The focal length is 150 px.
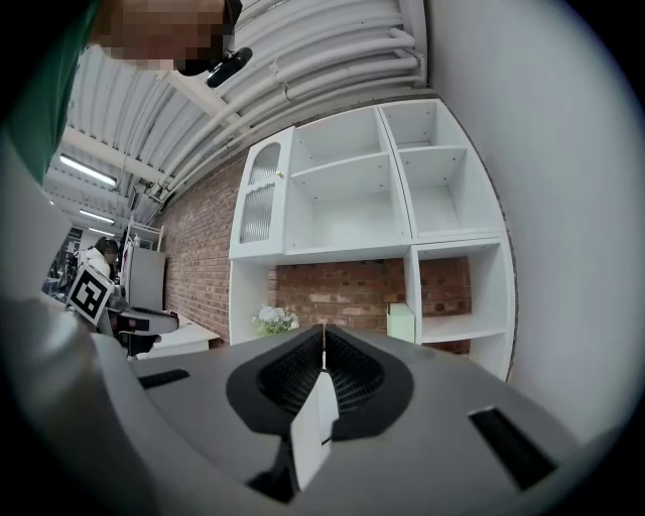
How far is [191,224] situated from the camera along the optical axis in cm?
158.2

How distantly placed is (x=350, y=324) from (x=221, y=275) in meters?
1.100

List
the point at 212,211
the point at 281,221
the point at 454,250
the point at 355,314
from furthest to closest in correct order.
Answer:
the point at 212,211 > the point at 355,314 > the point at 281,221 > the point at 454,250

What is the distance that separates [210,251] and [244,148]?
1.210 metres

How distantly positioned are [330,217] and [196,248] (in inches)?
63.47

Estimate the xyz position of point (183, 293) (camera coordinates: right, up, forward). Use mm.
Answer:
(-1667, -474, 1403)

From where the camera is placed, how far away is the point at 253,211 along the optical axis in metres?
0.617

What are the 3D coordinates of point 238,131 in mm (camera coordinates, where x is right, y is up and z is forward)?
(-959, 1372, 1295)

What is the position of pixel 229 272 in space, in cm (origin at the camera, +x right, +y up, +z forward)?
(-75.8, -14.9, 109.9)

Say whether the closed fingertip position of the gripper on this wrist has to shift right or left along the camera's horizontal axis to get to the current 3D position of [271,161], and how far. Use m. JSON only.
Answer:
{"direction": "left", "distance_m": 0.241}

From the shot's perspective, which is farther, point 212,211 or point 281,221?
point 212,211

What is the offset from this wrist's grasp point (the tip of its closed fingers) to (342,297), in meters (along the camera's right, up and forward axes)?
(0.097, -0.166, 0.633)

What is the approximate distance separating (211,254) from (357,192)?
138.5 centimetres

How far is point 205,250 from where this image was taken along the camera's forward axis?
4.321 ft

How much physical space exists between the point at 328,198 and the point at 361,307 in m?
0.567

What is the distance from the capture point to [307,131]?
657 mm

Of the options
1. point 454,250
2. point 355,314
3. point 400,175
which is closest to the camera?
point 454,250

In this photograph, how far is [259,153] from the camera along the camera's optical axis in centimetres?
69.6

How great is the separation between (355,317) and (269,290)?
0.543 meters

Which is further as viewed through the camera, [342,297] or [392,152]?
[342,297]

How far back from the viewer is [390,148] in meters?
0.444

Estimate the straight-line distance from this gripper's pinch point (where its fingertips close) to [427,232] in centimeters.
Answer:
40.5

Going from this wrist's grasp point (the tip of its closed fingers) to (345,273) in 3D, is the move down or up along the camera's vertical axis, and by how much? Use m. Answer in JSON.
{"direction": "down", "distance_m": 0.045}

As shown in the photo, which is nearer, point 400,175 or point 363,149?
point 400,175

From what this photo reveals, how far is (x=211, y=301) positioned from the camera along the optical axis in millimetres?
1147

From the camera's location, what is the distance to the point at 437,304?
566 mm

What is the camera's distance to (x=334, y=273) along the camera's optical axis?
30.51 inches
